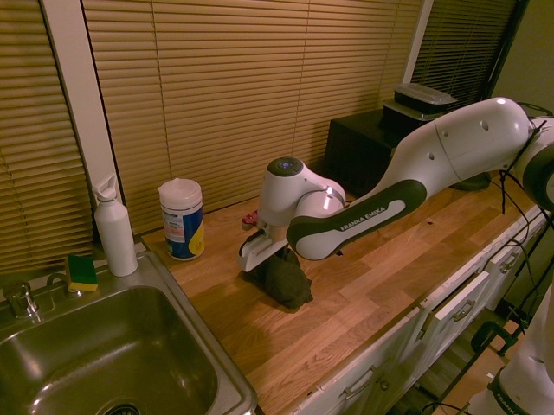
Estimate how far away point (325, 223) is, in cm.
60.1
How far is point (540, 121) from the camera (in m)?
0.521
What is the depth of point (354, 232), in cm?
59.6
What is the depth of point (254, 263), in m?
0.780
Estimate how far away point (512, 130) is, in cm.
48.5
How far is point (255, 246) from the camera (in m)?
0.746
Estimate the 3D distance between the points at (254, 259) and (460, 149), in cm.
46.0
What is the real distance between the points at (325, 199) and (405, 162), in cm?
16.7
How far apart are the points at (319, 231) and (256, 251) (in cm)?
19.9
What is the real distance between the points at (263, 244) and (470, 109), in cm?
46.1
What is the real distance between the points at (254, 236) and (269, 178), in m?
0.144
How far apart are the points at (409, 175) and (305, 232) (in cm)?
19.5
